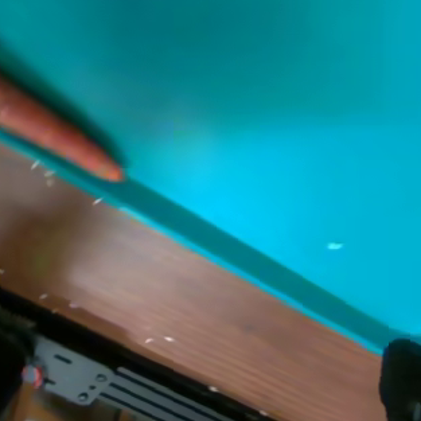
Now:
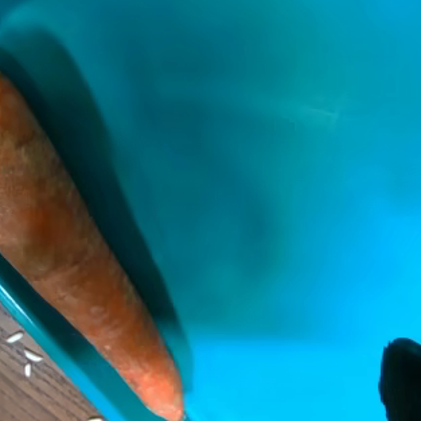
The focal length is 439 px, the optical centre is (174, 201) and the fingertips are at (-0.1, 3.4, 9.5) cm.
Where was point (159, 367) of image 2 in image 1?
[83, 148]
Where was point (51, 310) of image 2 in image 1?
[21, 135]
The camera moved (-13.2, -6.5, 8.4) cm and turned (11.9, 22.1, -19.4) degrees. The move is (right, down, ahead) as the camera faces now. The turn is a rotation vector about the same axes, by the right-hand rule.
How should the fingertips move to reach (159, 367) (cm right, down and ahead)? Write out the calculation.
In image 1: (83, 148)
Lens distortion: small
Without the rotation = (83, 148) rotated by (-11.9, -22.1, 19.4) degrees = (-102, 174)
Shift in x = -102 − 159 = -261 px
Pixels from centre = -102 − 174 = -276 px
Depth = (focal length × move right − pixels from centre × move ahead) / shift = (439 × (-13.2) − (-276) × 8.4) / (-261) = (-5794.8 − (-2318.4)) / (-261) = -3476.4 / (-261) = 13.3 cm
Right of the camera = (x − centre x) × depth / focal length = (159 − 174) × 13.3 / 439 = -0.5 cm
Down from the camera = (y − centre y) × depth / focal length = (367 − 201) × 13.3 / 439 = 5.0 cm
Offset = (right, down, depth) − fingertips = (-0.5, 5.0, 13.3) − (-0.1, 3.4, 9.5) = (-0.4, 1.6, 3.8) cm
Is that point where the fingertips would close? no
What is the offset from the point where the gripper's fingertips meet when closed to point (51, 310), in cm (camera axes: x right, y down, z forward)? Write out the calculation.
In image 1: (21, 135)
Lens distortion: small
Without the rotation = (21, 135) rotated by (-11.9, -22.1, 19.4) degrees = (-176, 132)
Shift in x = -176 − 51 = -227 px
Pixels from centre = -176 − 174 = -350 px
Depth = (focal length × move right − pixels from centre × move ahead) / shift = (439 × (-13.2) − (-350) × 8.4) / (-227) = (-5794.8 − (-2940)) / (-227) = -2854.8 / (-227) = 12.6 cm
Right of the camera = (x − centre x) × depth / focal length = (51 − 174) × 12.6 / 439 = -3.5 cm
Down from the camera = (y − centre y) × depth / focal length = (310 − 201) × 12.6 / 439 = 3.1 cm
Offset = (right, down, depth) − fingertips = (-3.5, 3.1, 12.6) − (-0.1, 3.4, 9.5) = (-3.4, -0.3, 3.1) cm
Is that point where the fingertips would close? no
